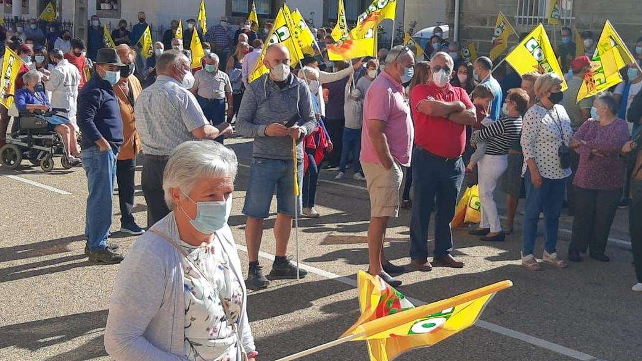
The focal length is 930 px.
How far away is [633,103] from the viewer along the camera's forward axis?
36.1ft

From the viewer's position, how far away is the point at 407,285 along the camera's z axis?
775cm

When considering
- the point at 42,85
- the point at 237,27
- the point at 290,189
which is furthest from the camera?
the point at 237,27

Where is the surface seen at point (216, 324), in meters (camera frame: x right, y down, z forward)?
(-0.36, 0.49, 3.25)

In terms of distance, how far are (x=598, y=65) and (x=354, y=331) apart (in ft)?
23.9

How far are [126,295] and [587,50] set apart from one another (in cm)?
1255

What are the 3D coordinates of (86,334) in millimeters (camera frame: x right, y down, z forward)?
(-1572, 1038, 6471)

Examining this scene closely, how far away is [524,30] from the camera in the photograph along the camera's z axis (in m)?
18.1

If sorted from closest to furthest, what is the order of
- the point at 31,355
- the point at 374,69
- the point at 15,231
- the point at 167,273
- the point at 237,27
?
the point at 167,273 < the point at 31,355 < the point at 15,231 < the point at 374,69 < the point at 237,27

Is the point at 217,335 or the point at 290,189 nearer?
the point at 217,335

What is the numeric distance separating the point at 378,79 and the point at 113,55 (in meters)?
2.68

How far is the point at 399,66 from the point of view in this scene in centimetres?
756

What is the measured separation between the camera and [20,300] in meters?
7.25

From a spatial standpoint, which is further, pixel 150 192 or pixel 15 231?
pixel 15 231

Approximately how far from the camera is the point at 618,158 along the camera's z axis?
8387 mm

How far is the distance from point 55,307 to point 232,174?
4257mm

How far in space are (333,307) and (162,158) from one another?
194cm

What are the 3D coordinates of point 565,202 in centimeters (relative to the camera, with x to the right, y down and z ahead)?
(299, 27, 1116)

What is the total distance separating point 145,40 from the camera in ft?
59.1

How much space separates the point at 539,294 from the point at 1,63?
11.0 m

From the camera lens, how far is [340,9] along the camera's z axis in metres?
15.3

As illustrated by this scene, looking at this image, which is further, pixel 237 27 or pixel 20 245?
pixel 237 27

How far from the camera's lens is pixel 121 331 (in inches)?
120
